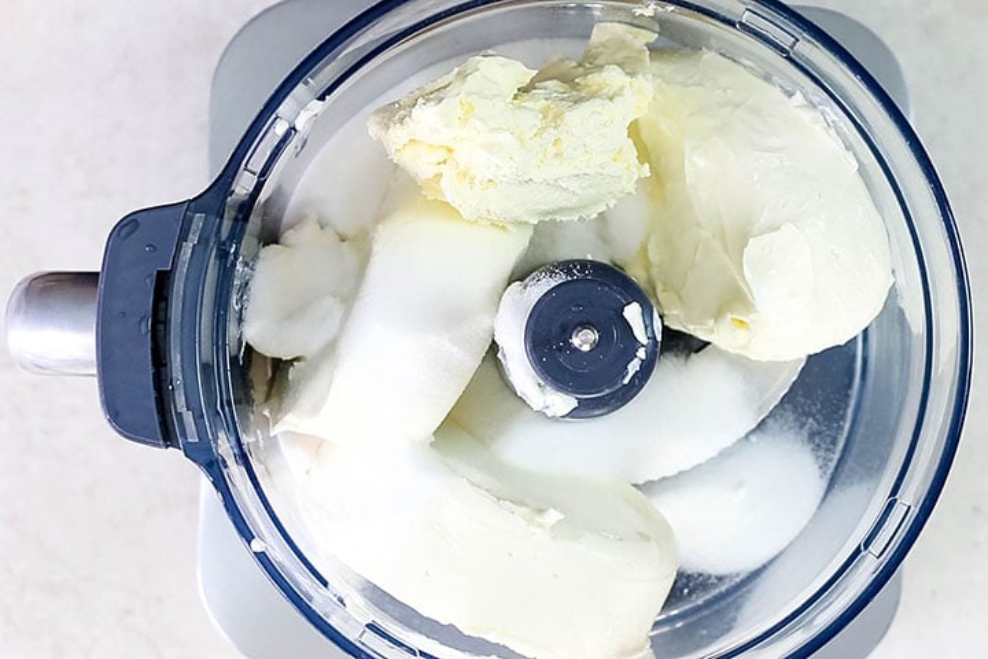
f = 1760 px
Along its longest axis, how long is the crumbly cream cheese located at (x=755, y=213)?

9.2 centimeters.

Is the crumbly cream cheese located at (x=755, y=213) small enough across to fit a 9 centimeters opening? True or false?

True.

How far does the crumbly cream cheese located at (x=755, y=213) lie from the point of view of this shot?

47.9 centimeters.

